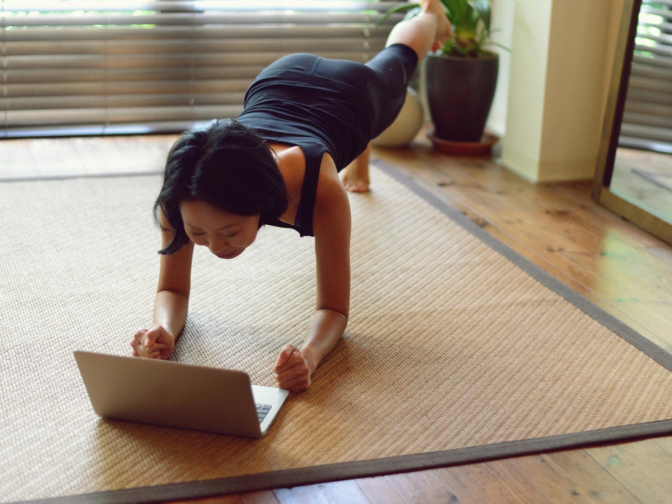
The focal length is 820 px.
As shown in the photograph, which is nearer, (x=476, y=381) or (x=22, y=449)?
(x=22, y=449)

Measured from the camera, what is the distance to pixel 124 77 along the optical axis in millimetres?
3273

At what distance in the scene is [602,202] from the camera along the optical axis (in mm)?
2700

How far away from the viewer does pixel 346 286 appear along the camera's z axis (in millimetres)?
1660

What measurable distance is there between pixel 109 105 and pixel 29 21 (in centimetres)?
42

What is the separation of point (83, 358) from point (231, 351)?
40cm

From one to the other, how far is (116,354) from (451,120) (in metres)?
1.96

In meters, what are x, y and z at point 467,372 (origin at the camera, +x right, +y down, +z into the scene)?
(0.26, 0.24, 1.65)

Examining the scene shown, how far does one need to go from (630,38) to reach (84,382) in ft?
6.31

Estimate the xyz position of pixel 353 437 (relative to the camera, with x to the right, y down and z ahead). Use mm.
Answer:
(31, 324, 1423)

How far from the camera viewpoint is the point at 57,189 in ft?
8.49

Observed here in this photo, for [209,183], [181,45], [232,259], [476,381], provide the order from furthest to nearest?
[181,45]
[232,259]
[476,381]
[209,183]

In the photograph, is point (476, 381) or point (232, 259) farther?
point (232, 259)

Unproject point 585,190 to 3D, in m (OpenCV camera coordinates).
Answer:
(0.87, -0.22, 2.85)

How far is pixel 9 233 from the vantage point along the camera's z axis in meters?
2.23

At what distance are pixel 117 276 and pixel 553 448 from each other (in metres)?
1.13

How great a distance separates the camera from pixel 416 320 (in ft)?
6.11

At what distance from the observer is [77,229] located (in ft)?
7.51

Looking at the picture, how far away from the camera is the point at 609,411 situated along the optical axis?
1528mm

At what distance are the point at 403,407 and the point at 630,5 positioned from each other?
5.26 ft

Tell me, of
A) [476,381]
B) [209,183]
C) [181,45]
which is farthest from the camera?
[181,45]

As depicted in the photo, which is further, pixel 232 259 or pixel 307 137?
pixel 232 259

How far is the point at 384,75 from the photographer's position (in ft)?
6.96
